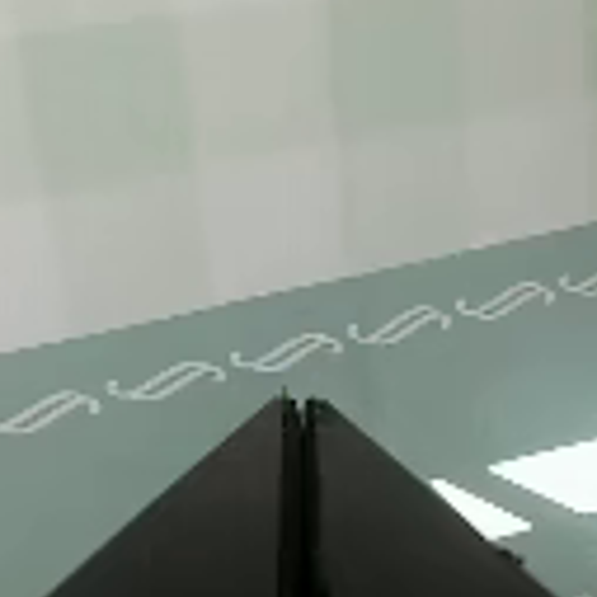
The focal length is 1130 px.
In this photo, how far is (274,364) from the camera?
318mm

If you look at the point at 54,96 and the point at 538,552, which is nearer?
the point at 54,96

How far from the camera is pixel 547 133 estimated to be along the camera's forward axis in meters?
0.322

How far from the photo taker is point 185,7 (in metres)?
0.279

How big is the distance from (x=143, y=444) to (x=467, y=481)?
0.104 metres

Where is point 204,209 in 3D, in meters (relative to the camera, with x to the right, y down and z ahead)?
(-0.025, -0.024, 0.297)

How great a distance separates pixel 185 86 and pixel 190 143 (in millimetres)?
15

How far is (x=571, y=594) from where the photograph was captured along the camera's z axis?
37.9cm

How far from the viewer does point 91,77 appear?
277 millimetres

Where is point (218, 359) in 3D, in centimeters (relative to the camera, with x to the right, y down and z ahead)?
(-2.2, 1.7, 31.2)

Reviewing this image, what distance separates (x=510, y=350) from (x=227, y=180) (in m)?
0.105

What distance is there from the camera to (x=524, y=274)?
0.334 metres

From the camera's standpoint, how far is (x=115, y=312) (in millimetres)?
298

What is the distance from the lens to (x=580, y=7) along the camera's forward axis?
312mm

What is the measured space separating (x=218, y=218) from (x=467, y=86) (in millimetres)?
78

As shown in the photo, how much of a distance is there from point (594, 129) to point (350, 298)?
0.286 ft

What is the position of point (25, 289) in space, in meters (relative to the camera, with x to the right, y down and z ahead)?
(-0.069, -0.002, 0.289)

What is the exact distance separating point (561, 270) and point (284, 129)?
99mm

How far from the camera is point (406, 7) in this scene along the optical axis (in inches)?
11.67
